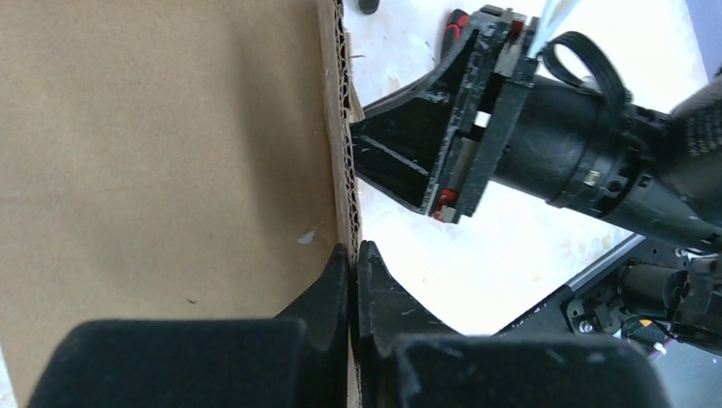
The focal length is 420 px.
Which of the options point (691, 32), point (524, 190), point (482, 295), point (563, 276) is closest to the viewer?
point (524, 190)

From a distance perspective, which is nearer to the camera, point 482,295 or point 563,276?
point 482,295

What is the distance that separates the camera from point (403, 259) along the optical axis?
407 millimetres

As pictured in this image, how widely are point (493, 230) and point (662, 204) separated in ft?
0.810

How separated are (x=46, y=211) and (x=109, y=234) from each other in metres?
0.023

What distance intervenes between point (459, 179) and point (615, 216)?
0.265 feet

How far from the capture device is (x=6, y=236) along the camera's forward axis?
15.1 cm

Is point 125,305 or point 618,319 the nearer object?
point 125,305

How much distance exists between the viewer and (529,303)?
18.19 inches

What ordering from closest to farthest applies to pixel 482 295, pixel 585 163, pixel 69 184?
pixel 69 184, pixel 585 163, pixel 482 295

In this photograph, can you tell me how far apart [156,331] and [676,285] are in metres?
0.537

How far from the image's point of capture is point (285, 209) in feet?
0.582

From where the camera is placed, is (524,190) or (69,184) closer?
(69,184)

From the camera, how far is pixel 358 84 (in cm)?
38.3

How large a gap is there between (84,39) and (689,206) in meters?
0.265

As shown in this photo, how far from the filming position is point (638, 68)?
504 mm

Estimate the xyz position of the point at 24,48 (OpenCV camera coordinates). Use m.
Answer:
(-0.123, -0.057, 0.149)

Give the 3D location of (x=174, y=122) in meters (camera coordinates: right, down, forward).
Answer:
(-0.074, -0.032, 0.164)

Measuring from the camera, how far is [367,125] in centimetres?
22.0

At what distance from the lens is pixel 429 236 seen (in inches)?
16.37

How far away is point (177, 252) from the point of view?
167 mm

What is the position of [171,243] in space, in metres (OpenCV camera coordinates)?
(-0.076, 0.016, 0.167)

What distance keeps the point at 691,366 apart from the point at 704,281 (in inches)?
9.00
